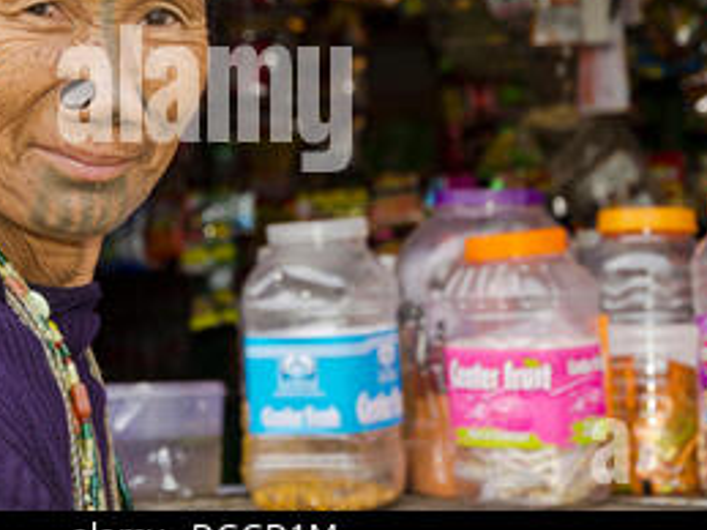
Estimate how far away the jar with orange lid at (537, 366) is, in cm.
182.9
